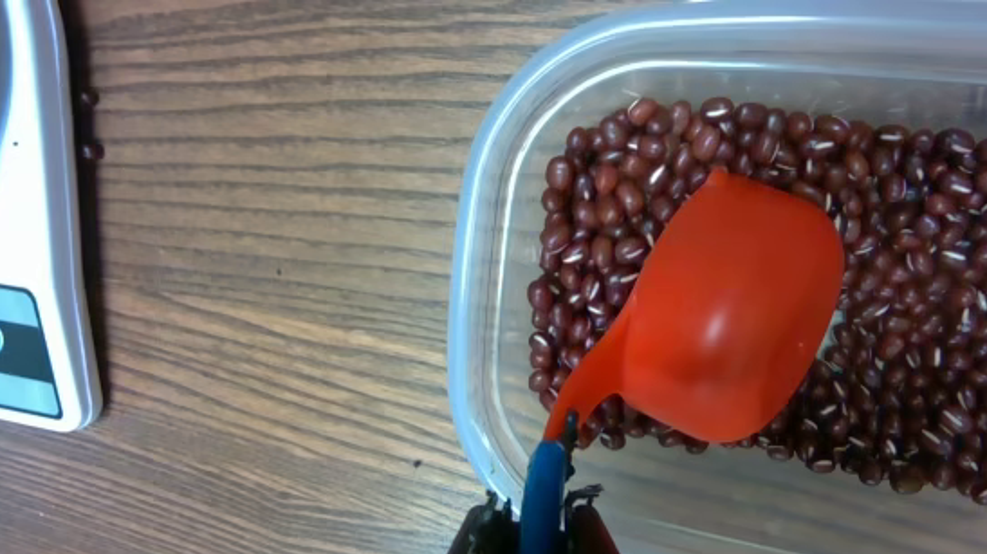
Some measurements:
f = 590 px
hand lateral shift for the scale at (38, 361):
Left: 20.3 centimeters
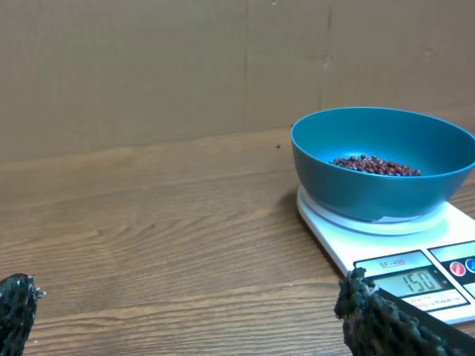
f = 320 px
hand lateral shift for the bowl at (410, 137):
Right: 25.0 centimeters
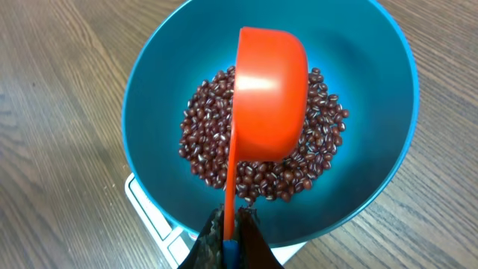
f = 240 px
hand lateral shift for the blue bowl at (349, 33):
Right: 7.1 centimeters
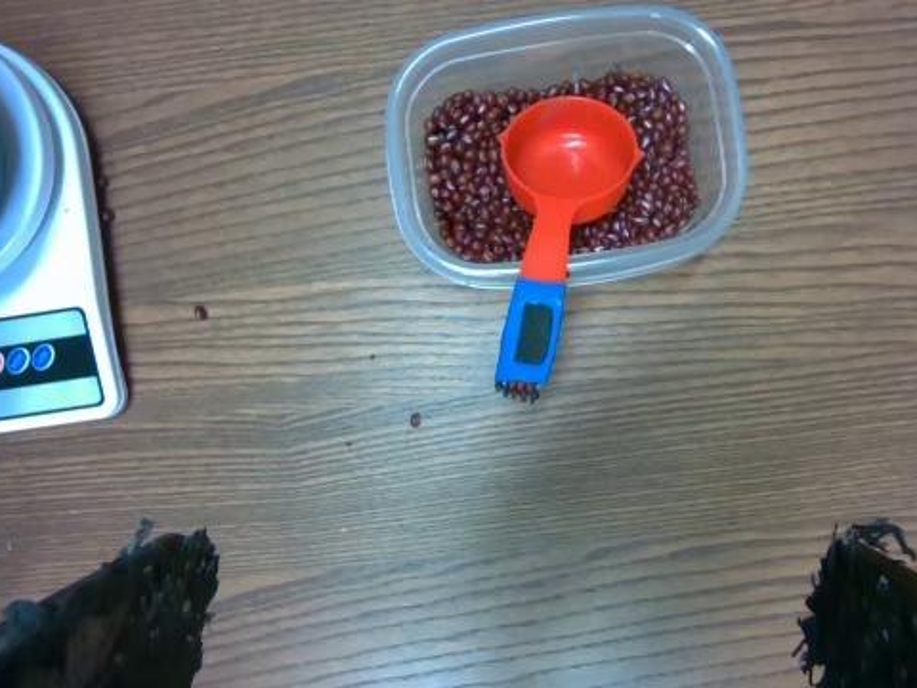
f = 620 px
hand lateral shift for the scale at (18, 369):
Left: 27.9 centimeters
